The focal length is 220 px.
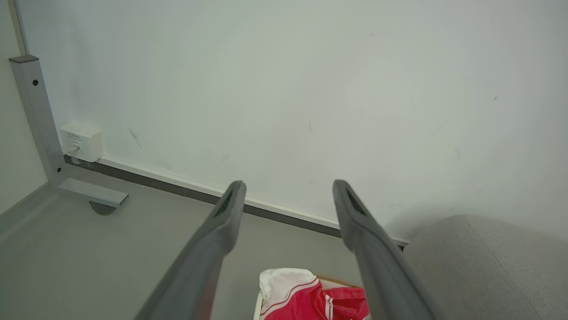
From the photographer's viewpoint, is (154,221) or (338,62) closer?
(338,62)

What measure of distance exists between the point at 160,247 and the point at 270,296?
34.2 cm

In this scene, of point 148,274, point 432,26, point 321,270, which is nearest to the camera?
point 432,26

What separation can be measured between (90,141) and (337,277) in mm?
839

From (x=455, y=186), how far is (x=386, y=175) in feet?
0.757

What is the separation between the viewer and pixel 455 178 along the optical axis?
25.88 inches

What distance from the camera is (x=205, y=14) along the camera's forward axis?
46.5cm

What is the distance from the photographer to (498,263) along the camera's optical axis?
0.450 metres

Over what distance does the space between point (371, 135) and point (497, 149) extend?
0.372 meters

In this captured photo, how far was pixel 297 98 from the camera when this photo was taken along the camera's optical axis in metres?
0.552

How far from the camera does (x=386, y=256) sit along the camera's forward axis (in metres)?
0.066

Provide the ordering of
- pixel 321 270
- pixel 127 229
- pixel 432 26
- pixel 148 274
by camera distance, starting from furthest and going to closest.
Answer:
pixel 321 270, pixel 127 229, pixel 148 274, pixel 432 26

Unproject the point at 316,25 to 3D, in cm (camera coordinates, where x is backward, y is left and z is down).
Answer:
(-46.6, -7.0, -31.2)

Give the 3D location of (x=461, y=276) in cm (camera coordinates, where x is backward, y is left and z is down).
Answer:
(-48.8, -41.4, 25.1)

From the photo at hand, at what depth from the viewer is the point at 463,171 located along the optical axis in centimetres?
64.2

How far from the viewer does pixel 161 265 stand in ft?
1.792

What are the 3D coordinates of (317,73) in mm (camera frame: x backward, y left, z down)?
(-518, -80, -228)

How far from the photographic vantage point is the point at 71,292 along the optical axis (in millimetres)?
440

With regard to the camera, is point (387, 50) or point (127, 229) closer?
point (387, 50)

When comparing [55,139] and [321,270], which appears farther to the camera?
[321,270]

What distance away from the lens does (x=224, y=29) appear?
1.571 ft

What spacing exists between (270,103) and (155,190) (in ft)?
1.612

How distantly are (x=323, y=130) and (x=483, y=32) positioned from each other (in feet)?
1.340
